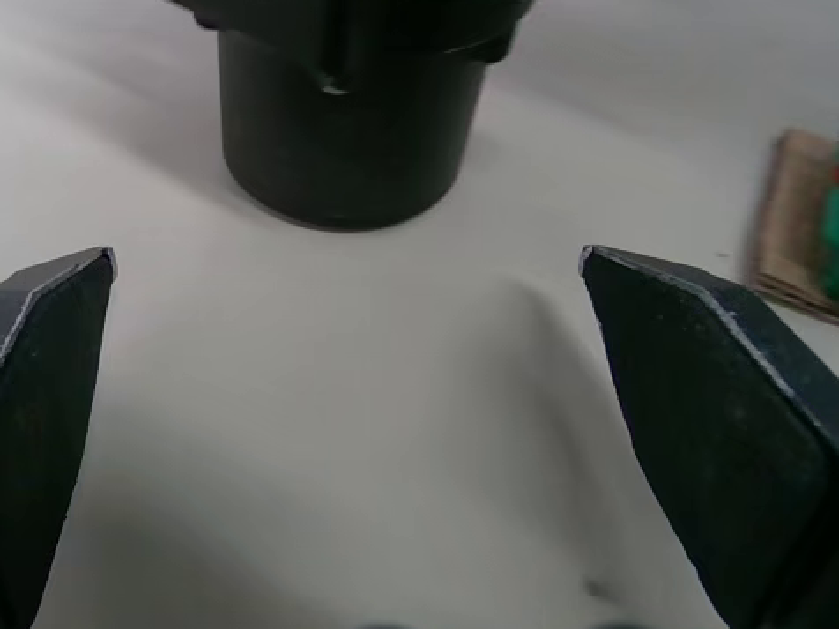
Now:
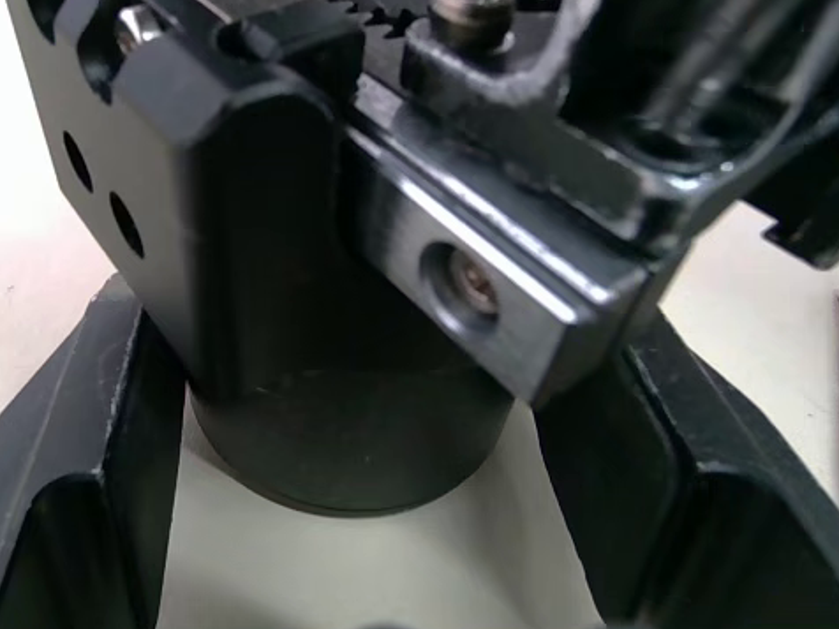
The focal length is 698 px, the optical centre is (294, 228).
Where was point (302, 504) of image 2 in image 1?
[341, 230]
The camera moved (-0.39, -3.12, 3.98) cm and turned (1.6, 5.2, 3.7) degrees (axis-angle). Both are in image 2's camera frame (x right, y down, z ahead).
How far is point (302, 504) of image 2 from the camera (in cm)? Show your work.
Same point in image 1: (341, 230)
Lens distortion: small
Without the rotation = (341, 230) rotated by (-1.6, -5.2, -3.7) degrees = (278, 248)
Parallax in y = 248 - 504 = -256 px
Pixels from centre = 248 - 228 = 20 px
Depth = (focal length × move down - pixels from centre × move ahead) / parallax = (698 × (-3.12) - 20 × 3.98) / (-256) = (-2177.76 - 79.6) / (-256) = -2257.36 / (-256) = 8.8 cm
